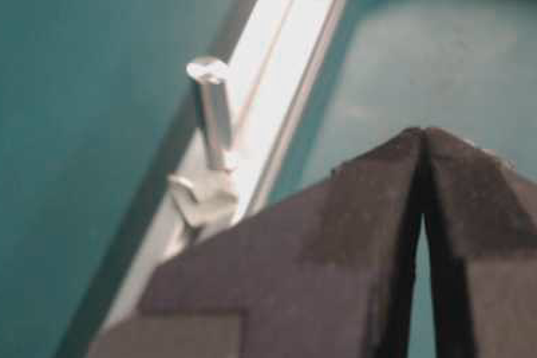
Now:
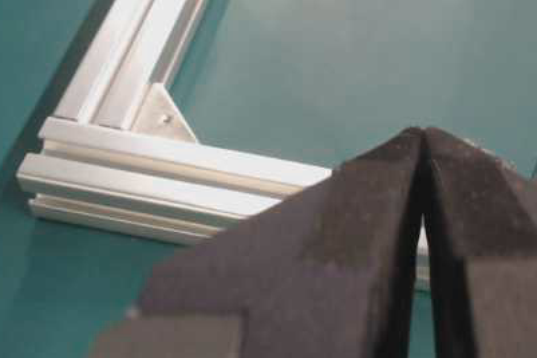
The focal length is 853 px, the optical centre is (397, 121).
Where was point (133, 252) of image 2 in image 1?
out of view
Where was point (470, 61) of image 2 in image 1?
out of view
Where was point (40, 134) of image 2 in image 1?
out of view
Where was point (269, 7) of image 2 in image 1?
hidden
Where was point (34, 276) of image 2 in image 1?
out of view
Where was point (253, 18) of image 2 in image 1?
hidden
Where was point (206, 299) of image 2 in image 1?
on the gripper
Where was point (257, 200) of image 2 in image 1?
out of view
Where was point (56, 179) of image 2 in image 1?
out of view
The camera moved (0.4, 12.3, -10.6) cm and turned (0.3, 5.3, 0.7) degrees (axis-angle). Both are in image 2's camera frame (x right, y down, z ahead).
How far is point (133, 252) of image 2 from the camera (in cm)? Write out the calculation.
Same point in image 1: out of view, so can't triangulate
Estimated depth ≈ 33.7 cm
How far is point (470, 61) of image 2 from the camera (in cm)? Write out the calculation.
Same point in image 1: out of view, so can't triangulate
Estimated depth ≈ 41.7 cm
